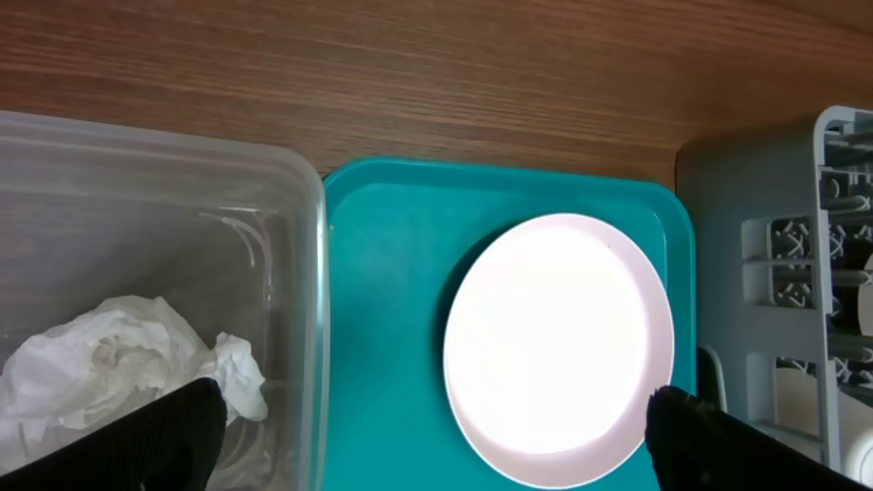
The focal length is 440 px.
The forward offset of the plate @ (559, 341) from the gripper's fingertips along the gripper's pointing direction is 19.1 cm.
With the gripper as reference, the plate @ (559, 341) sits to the right.
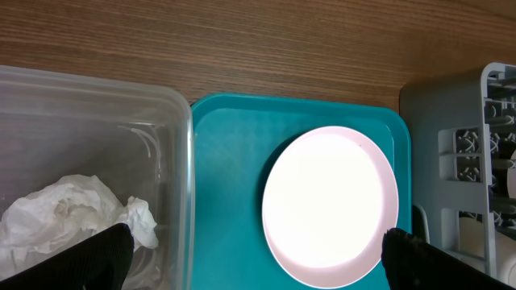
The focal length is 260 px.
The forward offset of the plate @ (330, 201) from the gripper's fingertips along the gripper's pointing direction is 19.1 cm.
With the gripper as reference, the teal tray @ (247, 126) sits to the left.
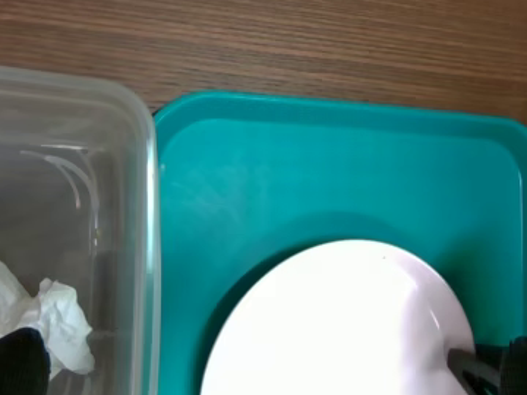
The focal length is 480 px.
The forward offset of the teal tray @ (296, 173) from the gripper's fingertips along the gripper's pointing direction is 20.7 cm.
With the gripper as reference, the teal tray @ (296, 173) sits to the right.
